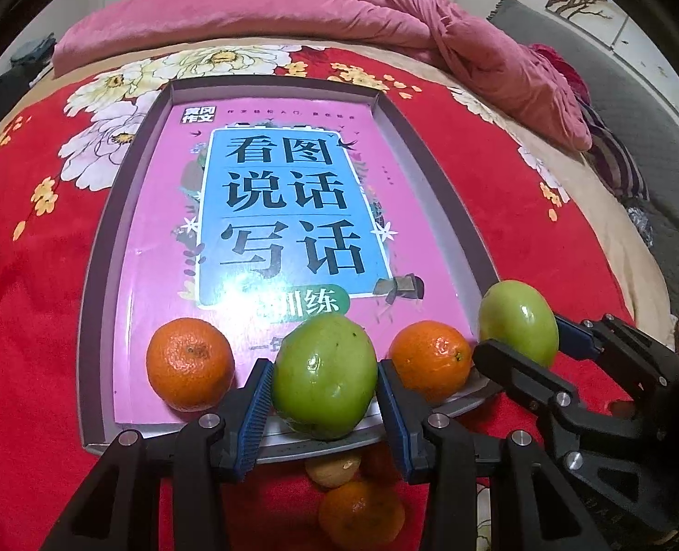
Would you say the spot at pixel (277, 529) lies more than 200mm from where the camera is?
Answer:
No.
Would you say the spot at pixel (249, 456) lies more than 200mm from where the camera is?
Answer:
No.
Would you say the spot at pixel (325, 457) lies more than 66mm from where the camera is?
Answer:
Yes.
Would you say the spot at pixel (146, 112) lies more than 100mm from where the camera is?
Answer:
Yes.
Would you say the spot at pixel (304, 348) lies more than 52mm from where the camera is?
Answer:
Yes.
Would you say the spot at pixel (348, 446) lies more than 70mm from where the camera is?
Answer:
Yes.
